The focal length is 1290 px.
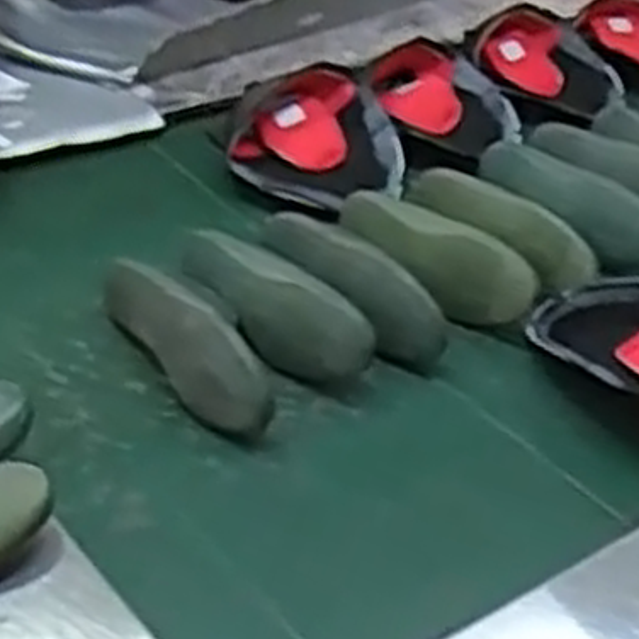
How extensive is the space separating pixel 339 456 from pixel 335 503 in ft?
0.199

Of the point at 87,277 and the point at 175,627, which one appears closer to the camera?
the point at 175,627

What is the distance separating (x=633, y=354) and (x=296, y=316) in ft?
1.070

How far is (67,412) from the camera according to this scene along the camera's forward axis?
1.115 m

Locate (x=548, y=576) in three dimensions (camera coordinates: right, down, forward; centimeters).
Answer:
(18.1, 20.4, 101.6)

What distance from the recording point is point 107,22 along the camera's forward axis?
174.1 cm

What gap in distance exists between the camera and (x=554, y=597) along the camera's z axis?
96.3 centimetres

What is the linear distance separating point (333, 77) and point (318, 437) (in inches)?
21.84

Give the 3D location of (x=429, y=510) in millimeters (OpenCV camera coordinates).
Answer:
(91, 159, 1068)

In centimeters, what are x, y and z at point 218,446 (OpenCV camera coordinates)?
(-8.7, 11.0, 111.2)

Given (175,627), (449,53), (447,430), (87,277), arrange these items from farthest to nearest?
1. (449,53)
2. (87,277)
3. (447,430)
4. (175,627)

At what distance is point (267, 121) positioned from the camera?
1.498 metres

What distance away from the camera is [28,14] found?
5.578 ft

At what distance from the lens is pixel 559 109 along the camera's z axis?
165.6 centimetres

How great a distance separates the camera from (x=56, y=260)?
4.345 ft

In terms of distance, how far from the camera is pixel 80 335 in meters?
1.219

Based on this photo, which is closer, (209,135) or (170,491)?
(170,491)

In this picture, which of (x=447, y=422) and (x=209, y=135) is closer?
(x=447, y=422)

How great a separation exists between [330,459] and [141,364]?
20.8 centimetres

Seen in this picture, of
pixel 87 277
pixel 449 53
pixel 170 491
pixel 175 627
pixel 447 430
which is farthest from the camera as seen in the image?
pixel 449 53

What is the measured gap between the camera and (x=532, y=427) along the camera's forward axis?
1.161m

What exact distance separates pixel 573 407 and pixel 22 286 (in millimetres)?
546

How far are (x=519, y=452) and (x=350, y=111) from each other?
554 millimetres
